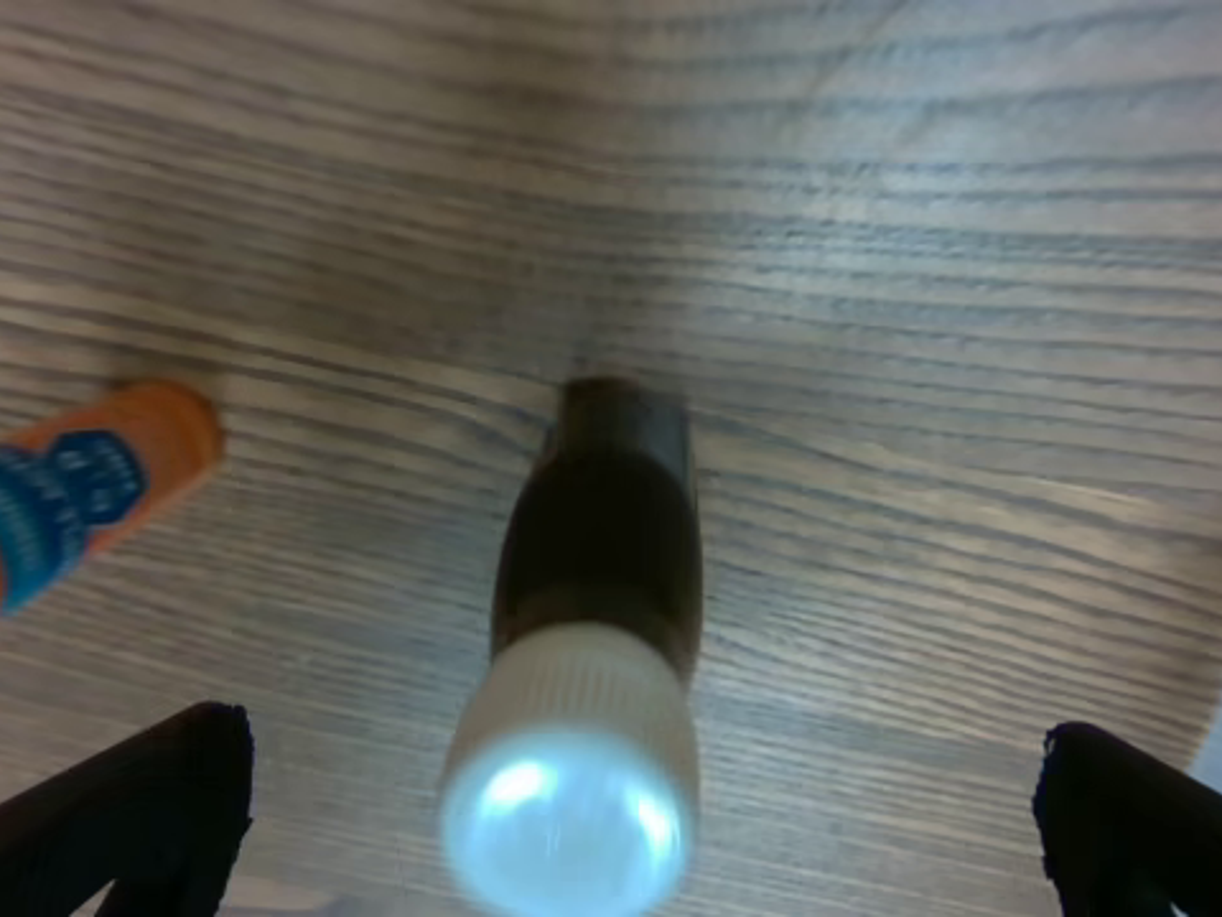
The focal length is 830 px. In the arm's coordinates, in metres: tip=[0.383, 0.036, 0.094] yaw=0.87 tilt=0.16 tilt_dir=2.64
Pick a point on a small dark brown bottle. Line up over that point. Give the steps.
Small dark brown bottle: pixel (568, 780)
Where the gripper would land: (634, 752)
Offset right in the image ≈ -0.006 m
Offset up in the image ≈ 0.003 m
Image right, in the arm's axes = (cos(yaw), sin(yaw)) = (cos(0.87), sin(0.87)) = (0.645, 0.764)
Image up, in the arm's axes = (-sin(yaw), cos(yaw)) = (-0.764, 0.645)
Move = offset right * image right + offset up * image up = -0.006 * (0.645, 0.764) + 0.003 * (-0.764, 0.645) = (-0.006, -0.003) m
Target = tip + move = (0.383, 0.036) + (-0.006, -0.003) = (0.377, 0.033) m
Length of the move = sqrt((-0.006)^2 + (-0.003)^2) = 0.007 m
Lined up before the move (within 0.02 m)? 0.007 < 0.02, so yes
